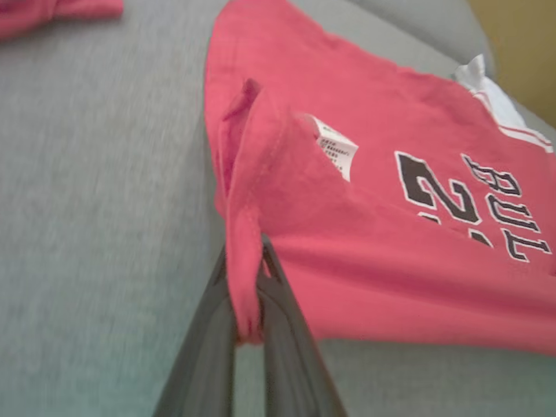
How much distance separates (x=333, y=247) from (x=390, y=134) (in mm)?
133

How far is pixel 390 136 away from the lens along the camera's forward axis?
0.751 feet

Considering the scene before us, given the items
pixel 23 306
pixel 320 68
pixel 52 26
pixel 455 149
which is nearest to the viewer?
pixel 23 306

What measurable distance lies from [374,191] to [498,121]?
23.0cm

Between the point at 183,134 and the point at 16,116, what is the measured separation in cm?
7.6

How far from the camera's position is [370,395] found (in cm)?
15.0

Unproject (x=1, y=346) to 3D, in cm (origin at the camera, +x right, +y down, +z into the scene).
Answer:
(-10.0, 5.0, 8.7)

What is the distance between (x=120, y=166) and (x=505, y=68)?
858mm

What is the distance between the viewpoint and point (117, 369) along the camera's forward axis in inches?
4.02

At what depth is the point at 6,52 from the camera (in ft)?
0.401

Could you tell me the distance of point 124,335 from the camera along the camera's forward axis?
10.6cm

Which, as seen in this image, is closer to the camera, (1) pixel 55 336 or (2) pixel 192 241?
(1) pixel 55 336

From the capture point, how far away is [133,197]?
0.125 meters

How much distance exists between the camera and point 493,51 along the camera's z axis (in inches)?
27.76

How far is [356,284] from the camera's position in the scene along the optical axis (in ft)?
0.472

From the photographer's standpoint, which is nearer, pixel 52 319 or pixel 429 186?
pixel 52 319

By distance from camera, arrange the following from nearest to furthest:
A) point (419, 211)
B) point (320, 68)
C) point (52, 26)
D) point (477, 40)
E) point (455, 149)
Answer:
point (52, 26), point (419, 211), point (320, 68), point (455, 149), point (477, 40)

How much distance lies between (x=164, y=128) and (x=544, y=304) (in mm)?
256

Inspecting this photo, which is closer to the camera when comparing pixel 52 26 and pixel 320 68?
pixel 52 26

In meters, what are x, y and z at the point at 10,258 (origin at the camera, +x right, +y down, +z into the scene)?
(-0.104, 0.019, 0.096)

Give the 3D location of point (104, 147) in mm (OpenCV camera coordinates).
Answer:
(-82, -29, 127)

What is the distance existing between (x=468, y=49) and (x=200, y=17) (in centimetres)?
63.5

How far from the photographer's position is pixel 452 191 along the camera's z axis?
9.10 inches
